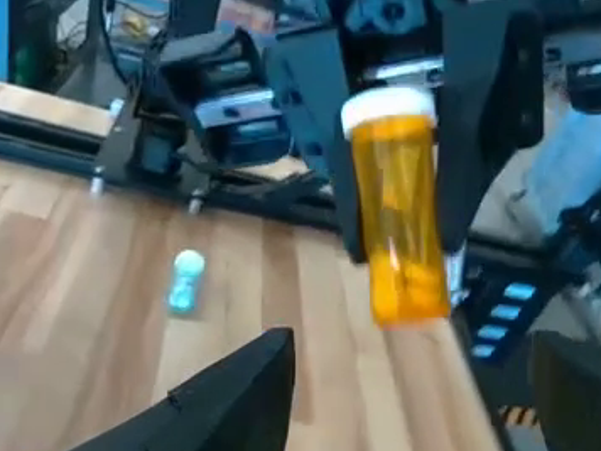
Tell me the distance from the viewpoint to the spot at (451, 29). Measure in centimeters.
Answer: Approximately 16.2 cm.
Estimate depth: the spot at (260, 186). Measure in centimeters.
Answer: Depth: 70.5 cm.
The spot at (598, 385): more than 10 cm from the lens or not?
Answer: No
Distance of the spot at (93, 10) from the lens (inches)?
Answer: Depth: 107.1 in.
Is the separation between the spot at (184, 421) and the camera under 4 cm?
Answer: No
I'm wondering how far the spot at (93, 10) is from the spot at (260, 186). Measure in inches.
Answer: Roughly 94.1 in.
